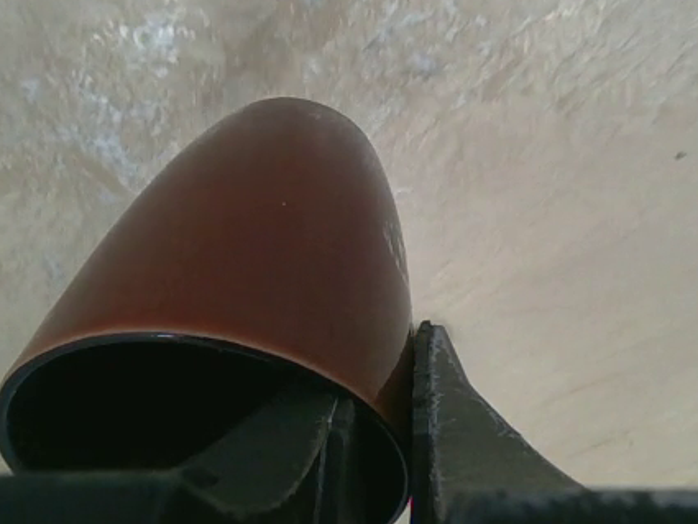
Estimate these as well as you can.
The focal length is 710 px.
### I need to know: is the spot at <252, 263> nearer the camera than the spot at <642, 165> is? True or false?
True

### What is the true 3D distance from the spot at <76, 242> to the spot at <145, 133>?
2.0 in

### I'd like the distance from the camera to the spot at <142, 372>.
5.9 in

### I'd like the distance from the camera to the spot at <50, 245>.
10.1 in

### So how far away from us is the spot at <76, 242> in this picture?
10.1 in

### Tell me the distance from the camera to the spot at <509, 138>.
9.4 in

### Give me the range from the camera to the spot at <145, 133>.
9.2 in

